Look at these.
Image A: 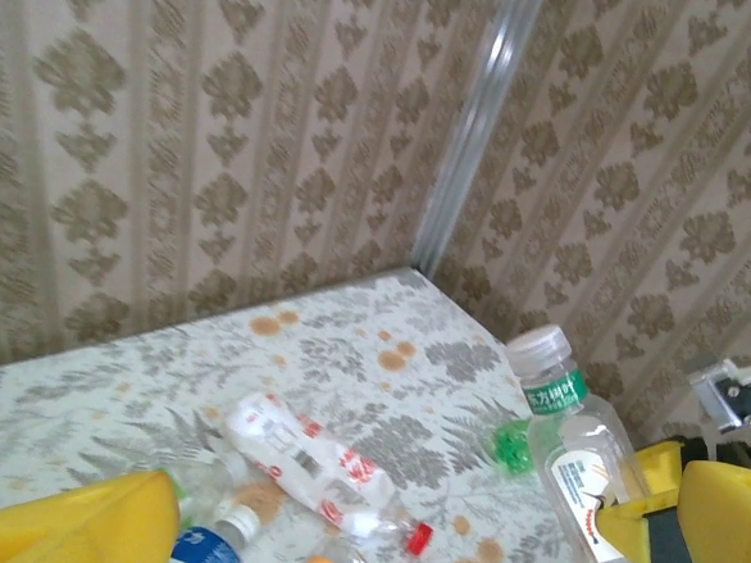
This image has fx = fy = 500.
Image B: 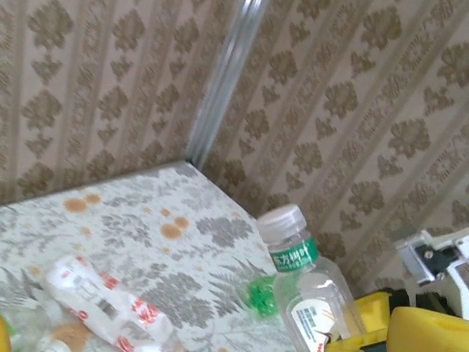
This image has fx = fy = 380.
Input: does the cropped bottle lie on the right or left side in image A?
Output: right
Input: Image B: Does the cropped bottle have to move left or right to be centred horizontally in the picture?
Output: left
